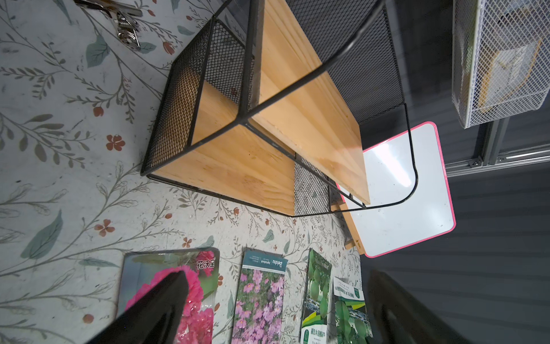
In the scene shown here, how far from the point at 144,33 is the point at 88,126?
13.8 cm

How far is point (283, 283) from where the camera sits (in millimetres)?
355

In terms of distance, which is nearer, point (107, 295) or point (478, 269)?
point (107, 295)

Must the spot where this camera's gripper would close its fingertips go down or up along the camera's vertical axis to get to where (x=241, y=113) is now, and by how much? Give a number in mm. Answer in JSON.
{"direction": "up", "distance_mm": 85}

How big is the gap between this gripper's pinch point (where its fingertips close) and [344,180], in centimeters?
17.3

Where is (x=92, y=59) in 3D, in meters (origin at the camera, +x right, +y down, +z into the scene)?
(-0.187, -0.108, 0.198)

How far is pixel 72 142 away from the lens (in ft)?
0.57

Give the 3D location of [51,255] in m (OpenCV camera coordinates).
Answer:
(-0.178, 0.062, 0.153)

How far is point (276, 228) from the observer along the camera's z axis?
38.2 centimetres

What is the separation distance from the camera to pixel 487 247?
60.7 cm

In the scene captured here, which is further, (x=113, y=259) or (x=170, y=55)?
(x=170, y=55)

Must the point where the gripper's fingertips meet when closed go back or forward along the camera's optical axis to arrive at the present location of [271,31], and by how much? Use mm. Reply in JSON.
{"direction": "forward", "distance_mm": 67}

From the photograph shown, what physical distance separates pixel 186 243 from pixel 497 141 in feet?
2.89

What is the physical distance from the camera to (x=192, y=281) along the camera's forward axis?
23.0 cm

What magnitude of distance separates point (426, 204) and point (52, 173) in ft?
2.47

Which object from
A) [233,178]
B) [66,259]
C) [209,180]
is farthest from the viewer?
[233,178]

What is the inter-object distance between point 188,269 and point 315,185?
39.4 centimetres

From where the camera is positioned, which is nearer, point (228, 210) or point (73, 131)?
point (73, 131)

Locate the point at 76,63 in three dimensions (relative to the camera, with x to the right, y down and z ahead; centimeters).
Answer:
(-19.3, -9.9, 18.7)

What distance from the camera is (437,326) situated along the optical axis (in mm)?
61

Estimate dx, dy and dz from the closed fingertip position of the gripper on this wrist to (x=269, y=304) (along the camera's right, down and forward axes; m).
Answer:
(-0.008, 0.153, 0.222)

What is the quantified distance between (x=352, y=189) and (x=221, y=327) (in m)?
0.25

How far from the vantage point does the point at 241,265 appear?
11.73 inches

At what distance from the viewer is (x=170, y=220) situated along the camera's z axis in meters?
0.23

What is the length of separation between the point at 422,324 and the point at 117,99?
28.9 cm

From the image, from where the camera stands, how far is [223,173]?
0.28 meters

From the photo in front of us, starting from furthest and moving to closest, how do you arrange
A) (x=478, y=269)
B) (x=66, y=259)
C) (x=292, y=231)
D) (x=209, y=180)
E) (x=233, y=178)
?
1. (x=478, y=269)
2. (x=292, y=231)
3. (x=233, y=178)
4. (x=209, y=180)
5. (x=66, y=259)
